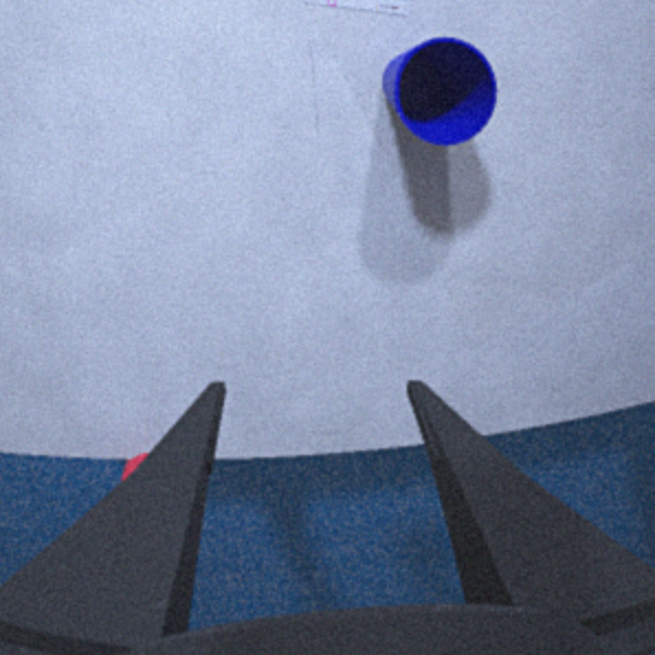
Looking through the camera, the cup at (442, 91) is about 38.9 cm away.
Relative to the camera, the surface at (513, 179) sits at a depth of 44.5 cm.
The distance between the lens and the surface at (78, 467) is 141.1 cm.
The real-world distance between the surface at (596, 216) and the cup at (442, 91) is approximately 20.9 cm.
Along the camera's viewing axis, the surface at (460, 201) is 45.1 cm out.
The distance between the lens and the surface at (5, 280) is 44.8 cm.
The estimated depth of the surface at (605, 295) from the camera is 51.8 cm.
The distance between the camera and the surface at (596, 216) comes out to 47.1 cm.
